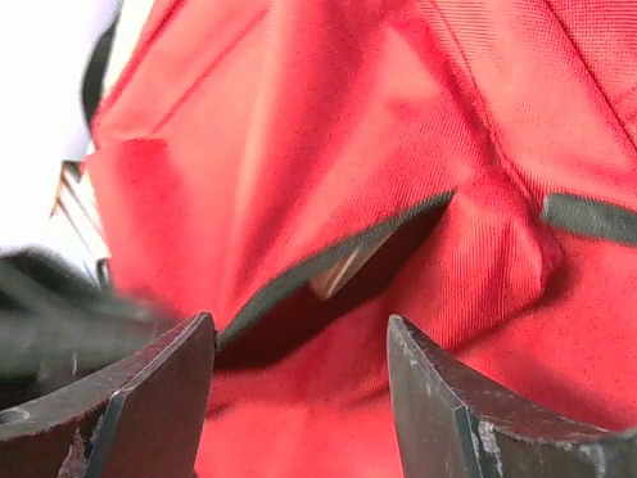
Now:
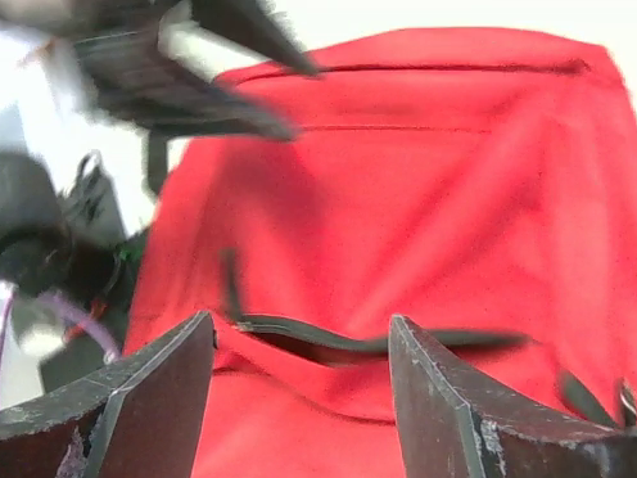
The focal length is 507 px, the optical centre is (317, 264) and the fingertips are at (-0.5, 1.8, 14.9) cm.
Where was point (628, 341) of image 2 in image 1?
[621, 89]
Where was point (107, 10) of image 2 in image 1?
out of view
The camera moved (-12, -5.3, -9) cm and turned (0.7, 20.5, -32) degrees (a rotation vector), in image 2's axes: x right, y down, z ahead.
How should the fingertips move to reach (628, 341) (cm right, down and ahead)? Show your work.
Same point in image 1: (621, 89)
Lens distortion: small
With the camera's turn undone = (621, 89) rotated by (-0.7, -20.5, 32) degrees = (453, 235)
Shift in x = 453 - 628 = -175 px
Pixels from centre = 453 - 317 = 136 px
Depth = (focal length * move right - pixels from centre * move ahead) / shift = (507 * (-12) - 136 * (-9)) / (-175) = (-6084 - (-1224)) / (-175) = -4860 / (-175) = 27.8 cm
Right of the camera ~ 17.3 cm
Down from the camera ~ 4.2 cm
From the fingertips = (right, down, depth) - fingertips = (17.3, 4.2, 27.8) - (-0.5, 1.8, 14.9) = (17.8, 2.4, 12.9) cm
Would closing now pinch that exact spot? no
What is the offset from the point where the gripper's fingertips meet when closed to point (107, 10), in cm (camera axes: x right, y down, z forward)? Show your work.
Same point in image 1: out of view, so can't triangulate
Estimated depth ~ 17.9 cm
Right of the camera ~ -7.5 cm
Down from the camera ~ -9.1 cm
From the fingertips = (right, down, depth) - fingertips = (-7.5, -9.1, 17.9) - (-0.5, 1.8, 14.9) = (-7.0, -10.9, 3.0) cm
Would closing now pinch that exact spot? no
